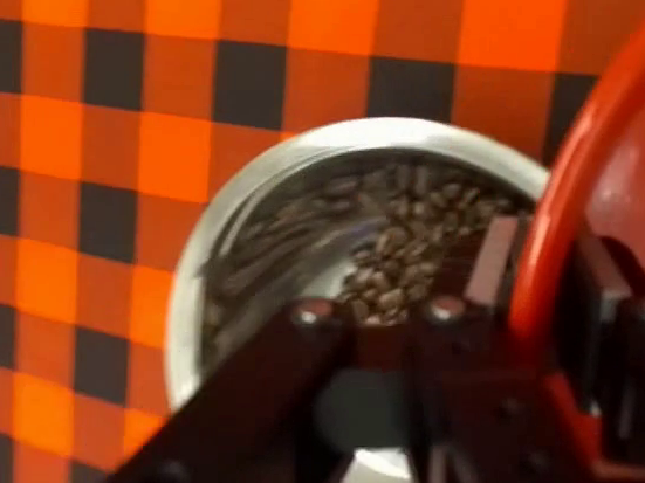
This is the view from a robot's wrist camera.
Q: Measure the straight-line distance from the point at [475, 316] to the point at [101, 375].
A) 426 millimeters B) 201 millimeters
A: A)
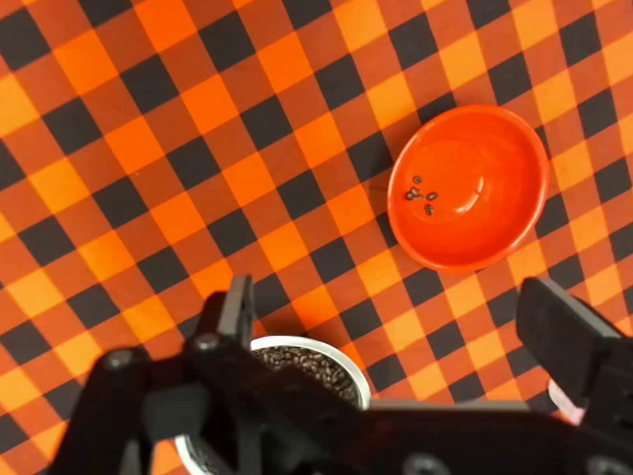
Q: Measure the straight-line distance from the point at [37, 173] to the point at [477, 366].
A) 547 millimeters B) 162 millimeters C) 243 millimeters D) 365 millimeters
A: A)
